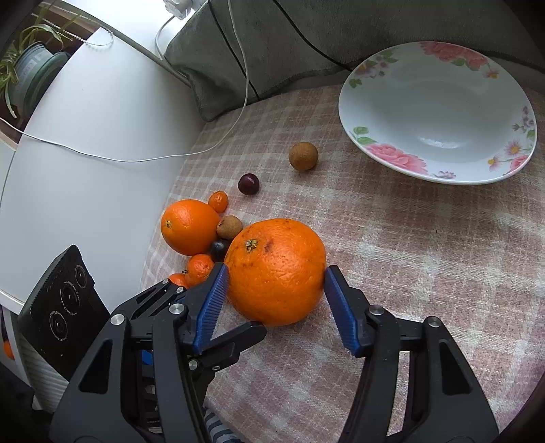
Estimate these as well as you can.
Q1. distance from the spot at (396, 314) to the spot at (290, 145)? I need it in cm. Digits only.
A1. 19.6

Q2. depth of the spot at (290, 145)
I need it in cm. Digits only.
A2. 22.7

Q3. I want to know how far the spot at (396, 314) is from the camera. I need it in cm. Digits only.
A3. 10.3

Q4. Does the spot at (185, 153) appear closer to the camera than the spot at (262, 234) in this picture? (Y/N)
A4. N

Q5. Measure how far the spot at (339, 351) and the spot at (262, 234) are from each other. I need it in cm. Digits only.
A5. 9.4

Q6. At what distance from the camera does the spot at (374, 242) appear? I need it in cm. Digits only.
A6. 13.2

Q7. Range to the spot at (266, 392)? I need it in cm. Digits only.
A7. 12.5

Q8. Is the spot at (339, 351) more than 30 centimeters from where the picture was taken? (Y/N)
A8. N

